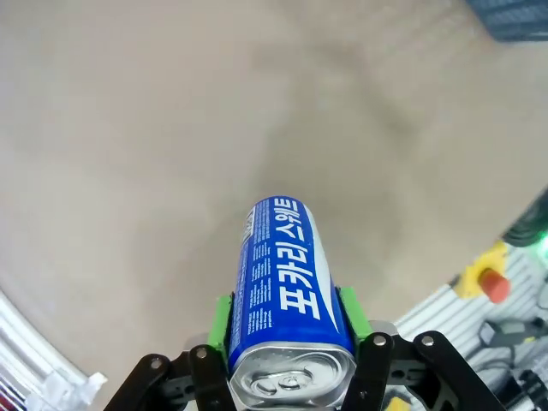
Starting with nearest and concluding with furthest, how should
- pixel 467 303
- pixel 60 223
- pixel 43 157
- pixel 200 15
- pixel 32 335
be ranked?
1. pixel 200 15
2. pixel 43 157
3. pixel 60 223
4. pixel 32 335
5. pixel 467 303

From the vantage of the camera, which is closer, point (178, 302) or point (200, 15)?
point (200, 15)

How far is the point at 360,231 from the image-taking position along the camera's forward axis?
0.828ft

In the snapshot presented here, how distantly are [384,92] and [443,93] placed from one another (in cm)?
5.3

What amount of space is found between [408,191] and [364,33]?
131mm

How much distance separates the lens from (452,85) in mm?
213

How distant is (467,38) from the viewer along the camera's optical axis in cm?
19.9

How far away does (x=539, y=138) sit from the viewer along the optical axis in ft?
0.732

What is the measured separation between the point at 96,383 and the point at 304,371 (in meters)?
0.363

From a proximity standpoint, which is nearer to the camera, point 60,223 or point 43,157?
point 43,157

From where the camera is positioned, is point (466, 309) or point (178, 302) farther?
point (466, 309)

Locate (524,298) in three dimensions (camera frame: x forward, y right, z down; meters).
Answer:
(0.441, 0.476, 0.168)

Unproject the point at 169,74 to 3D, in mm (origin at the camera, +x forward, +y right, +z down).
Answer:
(212, -81, -103)

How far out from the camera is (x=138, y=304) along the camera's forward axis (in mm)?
278

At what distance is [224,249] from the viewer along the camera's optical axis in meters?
0.257

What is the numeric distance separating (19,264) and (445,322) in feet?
2.067

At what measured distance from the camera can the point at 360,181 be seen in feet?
0.785

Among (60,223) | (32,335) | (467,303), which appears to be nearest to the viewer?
(60,223)

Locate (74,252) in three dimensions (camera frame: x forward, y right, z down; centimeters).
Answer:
(26.0, -19.8, 4.1)

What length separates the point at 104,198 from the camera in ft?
0.796

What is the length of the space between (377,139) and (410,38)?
88 mm

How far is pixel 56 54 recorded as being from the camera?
0.656 feet

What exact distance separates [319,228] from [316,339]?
0.148m
